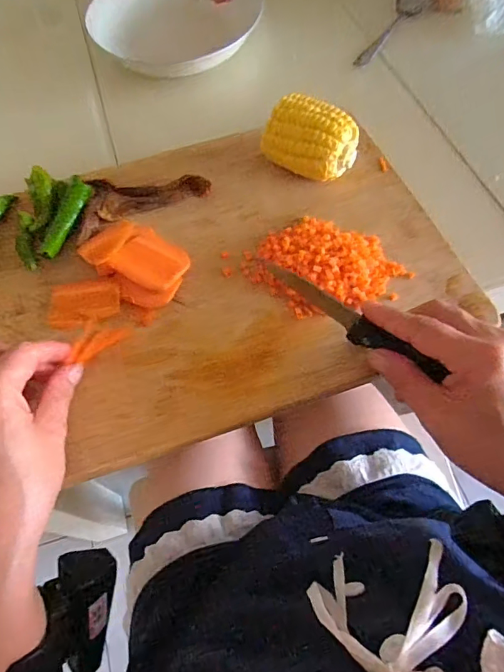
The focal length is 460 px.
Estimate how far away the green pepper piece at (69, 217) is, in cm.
35.3
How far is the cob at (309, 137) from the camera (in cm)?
36.2
